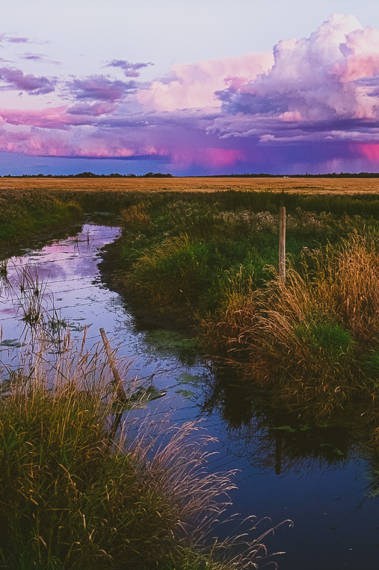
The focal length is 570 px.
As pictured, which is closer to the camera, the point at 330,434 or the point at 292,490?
the point at 292,490

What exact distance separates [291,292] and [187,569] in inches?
264

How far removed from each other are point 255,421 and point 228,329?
3275 millimetres

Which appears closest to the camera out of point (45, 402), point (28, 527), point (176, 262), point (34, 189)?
point (28, 527)

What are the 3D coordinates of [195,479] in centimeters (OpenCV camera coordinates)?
(8, 208, 607)

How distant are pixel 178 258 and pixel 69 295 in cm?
357

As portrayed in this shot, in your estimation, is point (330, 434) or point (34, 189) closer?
point (330, 434)

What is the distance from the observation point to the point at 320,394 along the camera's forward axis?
9034mm

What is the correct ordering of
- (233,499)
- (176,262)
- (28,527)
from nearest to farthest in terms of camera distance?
(28,527) → (233,499) → (176,262)

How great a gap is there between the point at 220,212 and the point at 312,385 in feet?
75.4

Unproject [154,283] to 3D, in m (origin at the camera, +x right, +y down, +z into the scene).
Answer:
(-0.99, -0.04, 16.84)

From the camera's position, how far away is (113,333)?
1362 cm

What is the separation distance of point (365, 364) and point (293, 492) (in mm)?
3032

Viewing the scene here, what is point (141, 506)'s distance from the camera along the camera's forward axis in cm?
506

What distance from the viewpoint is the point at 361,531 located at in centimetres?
600

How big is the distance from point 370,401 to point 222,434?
241 cm

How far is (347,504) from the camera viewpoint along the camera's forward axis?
6531 mm

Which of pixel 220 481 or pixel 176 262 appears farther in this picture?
pixel 176 262

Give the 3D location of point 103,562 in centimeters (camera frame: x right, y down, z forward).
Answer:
(-67, 222, 457)

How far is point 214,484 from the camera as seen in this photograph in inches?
274

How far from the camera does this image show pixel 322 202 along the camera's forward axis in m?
35.4

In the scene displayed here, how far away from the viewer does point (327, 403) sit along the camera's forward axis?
881cm

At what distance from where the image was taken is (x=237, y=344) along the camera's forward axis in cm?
1174
